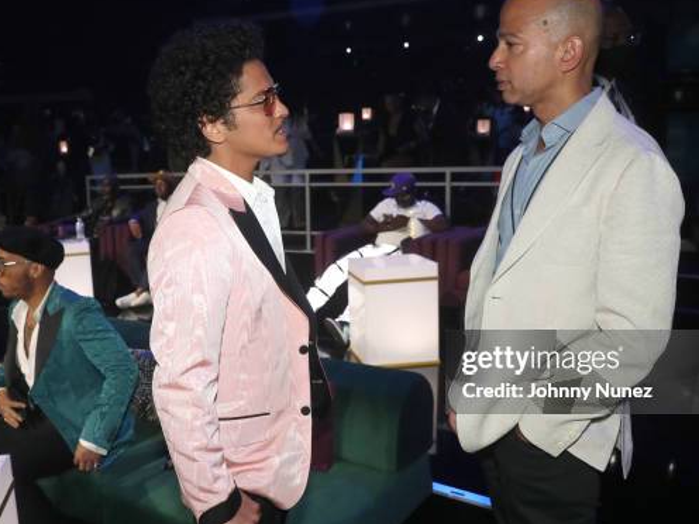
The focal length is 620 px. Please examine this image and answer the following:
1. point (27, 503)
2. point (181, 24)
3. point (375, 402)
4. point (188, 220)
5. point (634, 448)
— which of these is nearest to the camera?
point (188, 220)

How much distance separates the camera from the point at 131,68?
15033mm

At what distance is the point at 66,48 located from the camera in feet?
48.9

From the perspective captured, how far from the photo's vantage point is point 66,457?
2938 mm

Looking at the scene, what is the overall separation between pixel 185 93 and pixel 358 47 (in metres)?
15.7

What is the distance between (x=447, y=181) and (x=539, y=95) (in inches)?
275

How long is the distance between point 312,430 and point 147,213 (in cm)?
641

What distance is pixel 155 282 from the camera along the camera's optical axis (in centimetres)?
143

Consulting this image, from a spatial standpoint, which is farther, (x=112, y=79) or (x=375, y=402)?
(x=112, y=79)

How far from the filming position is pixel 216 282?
1408mm

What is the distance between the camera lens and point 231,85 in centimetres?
158

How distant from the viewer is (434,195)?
11.3 metres

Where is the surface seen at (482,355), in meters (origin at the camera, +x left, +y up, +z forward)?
(-0.39, -0.27, 1.78)

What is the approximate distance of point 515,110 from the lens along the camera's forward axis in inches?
397

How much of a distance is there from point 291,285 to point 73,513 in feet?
6.85

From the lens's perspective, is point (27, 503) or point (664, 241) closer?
point (664, 241)

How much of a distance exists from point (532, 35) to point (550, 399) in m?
0.99

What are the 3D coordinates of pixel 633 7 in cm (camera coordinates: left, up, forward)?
(-486, 435, 1048)

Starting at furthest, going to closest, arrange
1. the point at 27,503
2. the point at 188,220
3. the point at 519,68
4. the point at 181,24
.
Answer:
the point at 181,24 → the point at 27,503 → the point at 519,68 → the point at 188,220

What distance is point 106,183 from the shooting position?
856 centimetres

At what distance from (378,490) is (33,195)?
1064 cm

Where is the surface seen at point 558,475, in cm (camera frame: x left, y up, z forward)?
(-57, -58, 166)

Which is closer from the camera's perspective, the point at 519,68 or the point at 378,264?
the point at 519,68
